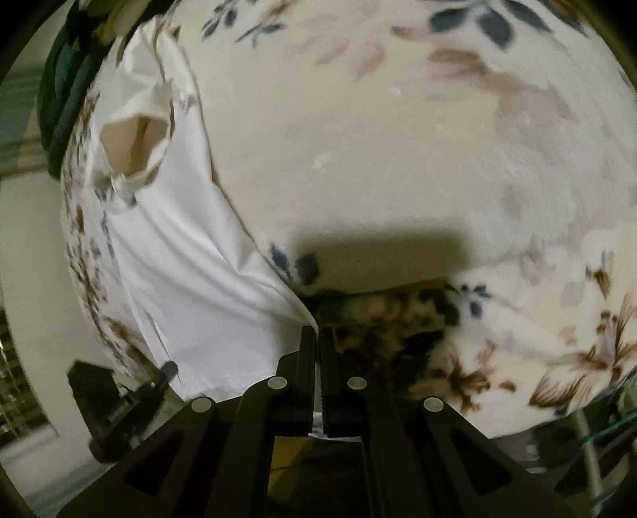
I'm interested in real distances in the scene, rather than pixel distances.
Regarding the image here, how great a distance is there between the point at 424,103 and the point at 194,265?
0.159m

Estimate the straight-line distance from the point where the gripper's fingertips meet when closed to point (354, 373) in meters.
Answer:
0.046

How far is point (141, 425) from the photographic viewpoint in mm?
178

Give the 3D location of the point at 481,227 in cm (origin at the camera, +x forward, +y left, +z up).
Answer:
(8.0, -6.5, 1.8)

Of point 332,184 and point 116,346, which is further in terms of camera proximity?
point 116,346

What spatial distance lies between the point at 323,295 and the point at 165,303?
5.94 inches

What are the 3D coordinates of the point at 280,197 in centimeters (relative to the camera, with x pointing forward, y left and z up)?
(11.2, 1.7, 3.5)

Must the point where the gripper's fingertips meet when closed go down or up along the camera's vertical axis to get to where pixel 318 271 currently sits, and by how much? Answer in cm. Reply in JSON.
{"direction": "up", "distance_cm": 3.7}

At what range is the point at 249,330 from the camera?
152 millimetres

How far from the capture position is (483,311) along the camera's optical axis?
0.314 feet

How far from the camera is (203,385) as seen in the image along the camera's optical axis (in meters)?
0.212

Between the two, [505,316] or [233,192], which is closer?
[505,316]

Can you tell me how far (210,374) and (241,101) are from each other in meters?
0.215

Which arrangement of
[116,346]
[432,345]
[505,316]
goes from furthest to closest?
[116,346] > [432,345] > [505,316]

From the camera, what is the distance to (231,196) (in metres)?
0.123

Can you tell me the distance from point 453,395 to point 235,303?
146 millimetres

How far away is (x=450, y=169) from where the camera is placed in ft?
0.248

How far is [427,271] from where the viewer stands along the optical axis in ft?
0.330

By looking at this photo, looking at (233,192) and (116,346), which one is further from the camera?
(116,346)

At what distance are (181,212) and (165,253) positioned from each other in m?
0.041

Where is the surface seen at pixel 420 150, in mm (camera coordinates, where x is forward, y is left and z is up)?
(78, -39, 46)

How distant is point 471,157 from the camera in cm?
6.9

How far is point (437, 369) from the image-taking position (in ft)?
0.390

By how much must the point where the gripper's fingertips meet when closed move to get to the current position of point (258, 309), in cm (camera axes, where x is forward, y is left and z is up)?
(1.1, 3.6, 1.4)

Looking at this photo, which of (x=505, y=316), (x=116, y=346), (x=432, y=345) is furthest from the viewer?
(x=116, y=346)

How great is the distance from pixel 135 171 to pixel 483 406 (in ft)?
1.012

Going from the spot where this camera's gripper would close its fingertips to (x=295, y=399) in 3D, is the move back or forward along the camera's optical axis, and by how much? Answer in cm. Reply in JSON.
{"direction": "back", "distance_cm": 5.6}
